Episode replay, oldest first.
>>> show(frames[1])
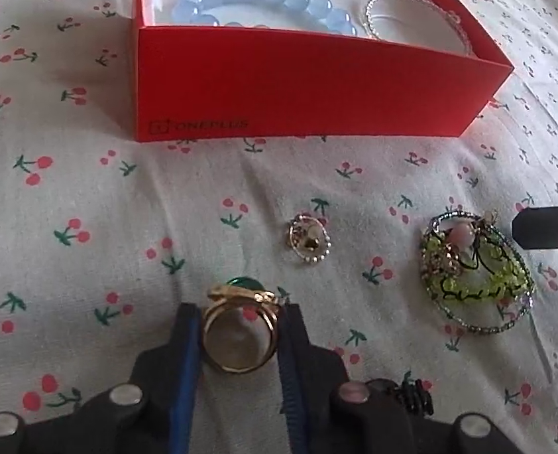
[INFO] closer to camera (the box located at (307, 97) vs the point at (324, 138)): The box located at (307, 97).
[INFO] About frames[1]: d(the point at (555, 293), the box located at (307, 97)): 16 cm.
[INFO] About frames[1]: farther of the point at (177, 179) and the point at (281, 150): The point at (281, 150).
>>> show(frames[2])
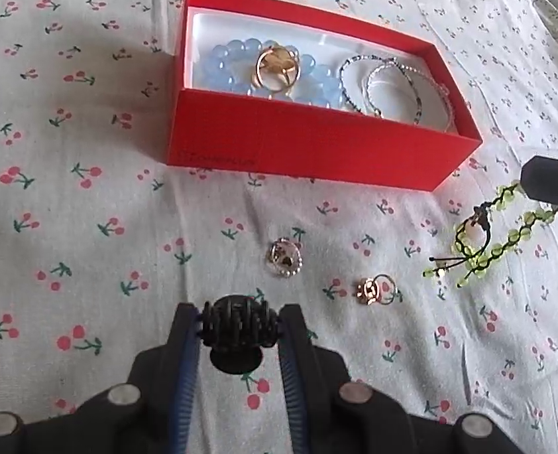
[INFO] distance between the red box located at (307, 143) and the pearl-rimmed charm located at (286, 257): 6 cm.
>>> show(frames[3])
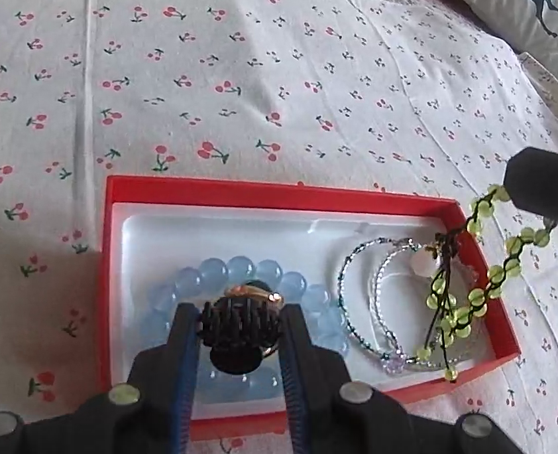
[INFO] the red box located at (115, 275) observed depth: 13 cm.
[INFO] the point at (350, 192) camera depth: 18 cm.
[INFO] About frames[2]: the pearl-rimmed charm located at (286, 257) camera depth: 20 cm.
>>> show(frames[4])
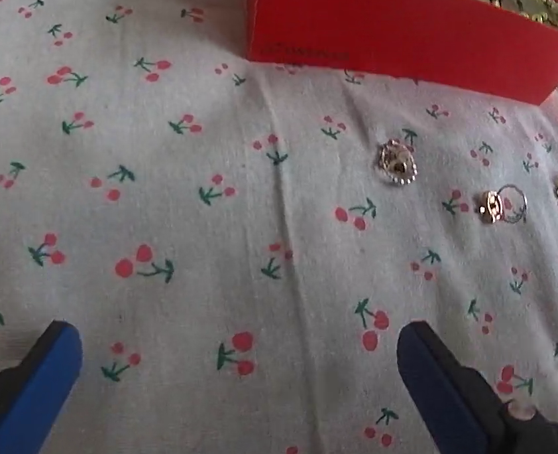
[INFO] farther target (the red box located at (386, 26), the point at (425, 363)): The red box located at (386, 26).
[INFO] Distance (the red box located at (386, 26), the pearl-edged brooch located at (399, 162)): 6 cm.
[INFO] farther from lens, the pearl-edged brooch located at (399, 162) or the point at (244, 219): The pearl-edged brooch located at (399, 162).
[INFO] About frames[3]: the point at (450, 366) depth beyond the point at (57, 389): 3 cm.
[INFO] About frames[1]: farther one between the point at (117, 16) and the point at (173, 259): The point at (117, 16).
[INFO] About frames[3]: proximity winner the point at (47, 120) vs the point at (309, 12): The point at (47, 120).
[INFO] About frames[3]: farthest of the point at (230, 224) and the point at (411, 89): The point at (411, 89).
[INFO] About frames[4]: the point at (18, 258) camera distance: 11 cm.
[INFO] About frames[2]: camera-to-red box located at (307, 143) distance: 21 cm.
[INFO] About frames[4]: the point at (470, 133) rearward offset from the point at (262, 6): 3 cm.
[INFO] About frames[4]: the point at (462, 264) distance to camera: 15 cm.
